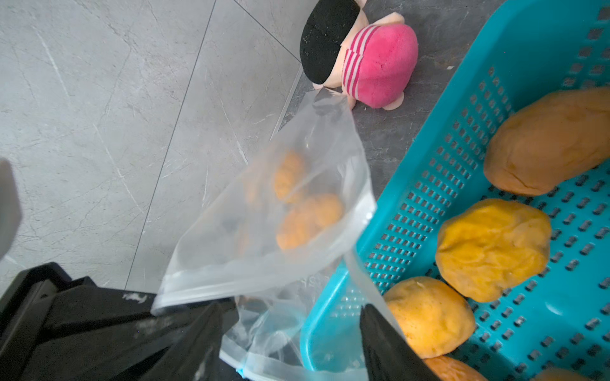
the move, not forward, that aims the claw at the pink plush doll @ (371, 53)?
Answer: 3.7 inches to the right, then 4.4 inches up
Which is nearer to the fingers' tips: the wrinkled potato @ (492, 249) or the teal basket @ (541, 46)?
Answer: the wrinkled potato
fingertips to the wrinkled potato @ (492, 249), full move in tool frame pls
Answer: 6.2 inches to the right, then 1.0 inches down, then 2.8 inches forward
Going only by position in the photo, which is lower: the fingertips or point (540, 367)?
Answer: point (540, 367)
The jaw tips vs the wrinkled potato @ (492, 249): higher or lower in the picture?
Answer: lower
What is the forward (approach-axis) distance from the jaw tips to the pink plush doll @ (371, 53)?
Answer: 9.7 inches
